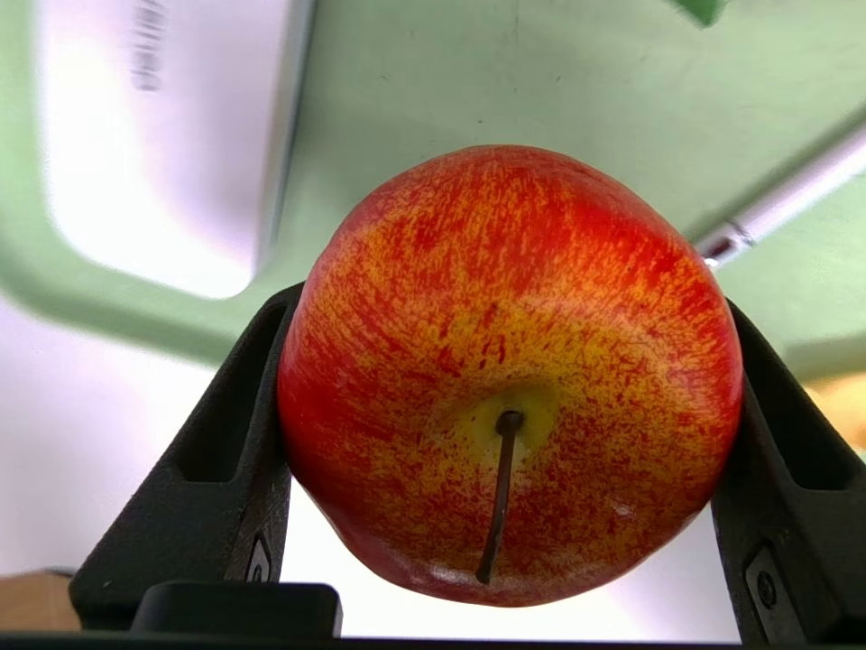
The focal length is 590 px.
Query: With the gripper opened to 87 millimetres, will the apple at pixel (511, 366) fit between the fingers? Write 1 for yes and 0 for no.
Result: 1
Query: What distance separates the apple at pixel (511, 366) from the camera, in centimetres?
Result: 8 centimetres
